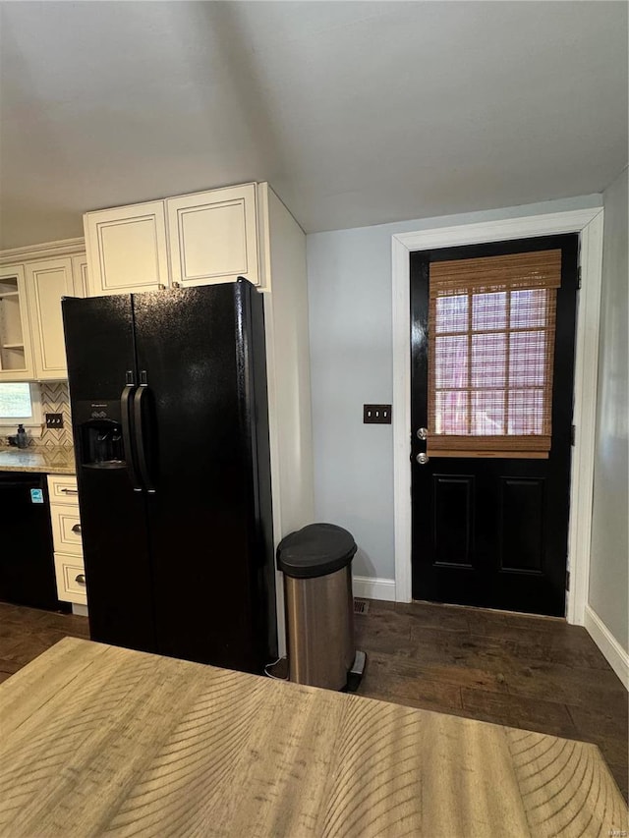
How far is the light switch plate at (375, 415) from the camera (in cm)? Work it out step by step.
Edge pixels: (362, 414), (392, 414)
Real size ≈ 18.4 cm
Apparent size = 392 − 362 = 30 px
Focal length ≈ 380 px
Distance from the camera = focal length × real size ÷ apparent size = 380 × 18.4 ÷ 30 = 233.1 cm
